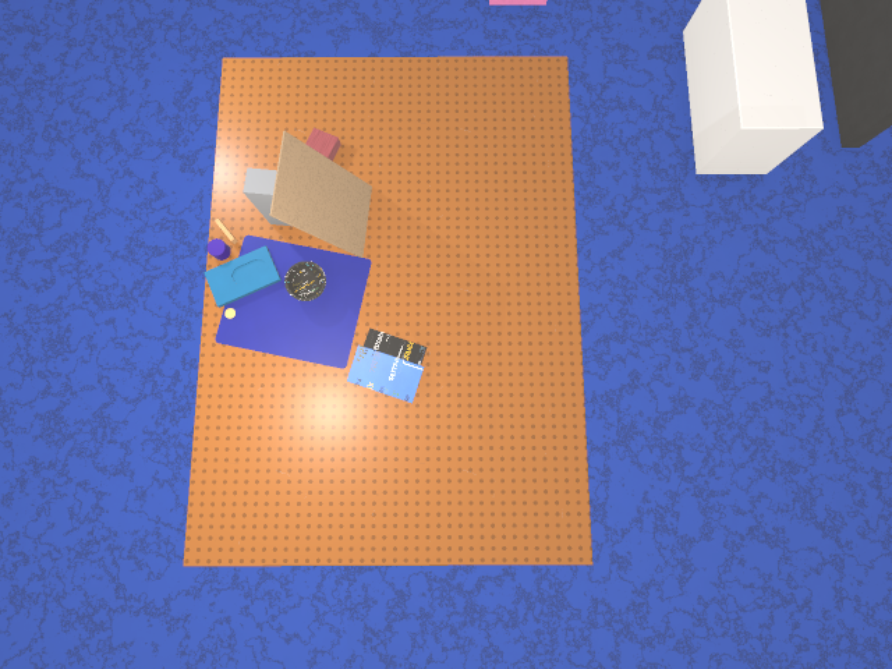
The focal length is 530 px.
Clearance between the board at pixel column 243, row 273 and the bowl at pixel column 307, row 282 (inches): 0.9 inches
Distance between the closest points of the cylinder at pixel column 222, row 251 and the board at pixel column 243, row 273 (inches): 0.5 inches
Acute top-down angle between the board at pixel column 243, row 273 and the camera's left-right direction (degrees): 25 deg
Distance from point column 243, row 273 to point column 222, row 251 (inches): 2.5 inches
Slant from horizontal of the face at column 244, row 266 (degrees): 6 deg
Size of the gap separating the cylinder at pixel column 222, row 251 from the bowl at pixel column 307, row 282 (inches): 6.0 inches
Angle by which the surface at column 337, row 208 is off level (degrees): 56 deg
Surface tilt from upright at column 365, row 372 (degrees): 78 deg
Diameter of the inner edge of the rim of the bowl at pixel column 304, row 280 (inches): 3.2 inches
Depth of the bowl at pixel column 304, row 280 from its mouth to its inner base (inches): 1.4 inches
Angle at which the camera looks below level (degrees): 80 deg
